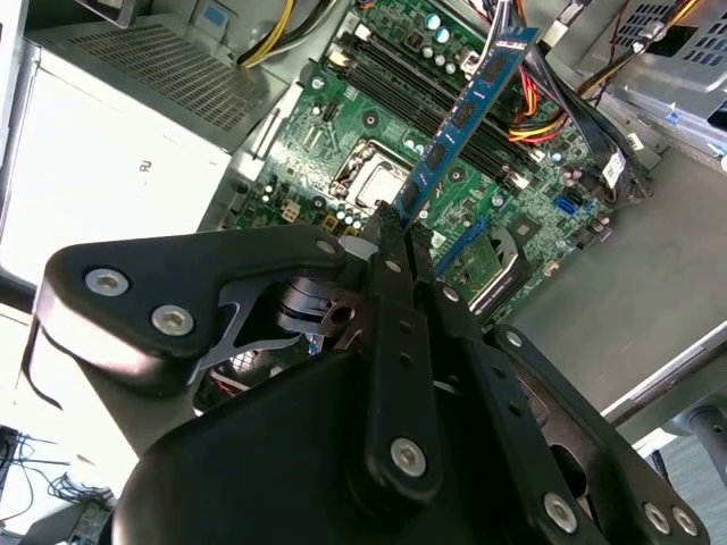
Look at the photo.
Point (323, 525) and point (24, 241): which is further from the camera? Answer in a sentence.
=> Between point (323, 525) and point (24, 241), the more distant from the lens is point (24, 241).
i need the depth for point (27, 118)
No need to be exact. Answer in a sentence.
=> The image puts point (27, 118) at a depth of 18 cm.
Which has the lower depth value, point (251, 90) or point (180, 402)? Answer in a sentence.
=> Comparing point (251, 90) with point (180, 402), the nearer to the camera is point (180, 402).
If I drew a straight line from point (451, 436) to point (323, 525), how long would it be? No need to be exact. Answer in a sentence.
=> The direct distance between point (451, 436) and point (323, 525) works out to 3 cm.
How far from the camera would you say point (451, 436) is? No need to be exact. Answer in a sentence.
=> From the viewpoint of this photo, point (451, 436) is 8 cm away.
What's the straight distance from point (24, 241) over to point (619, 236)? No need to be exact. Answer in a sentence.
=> From point (24, 241) to point (619, 236) it is 37 cm.
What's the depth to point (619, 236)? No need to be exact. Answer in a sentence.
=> The camera depth at point (619, 236) is 33 cm.
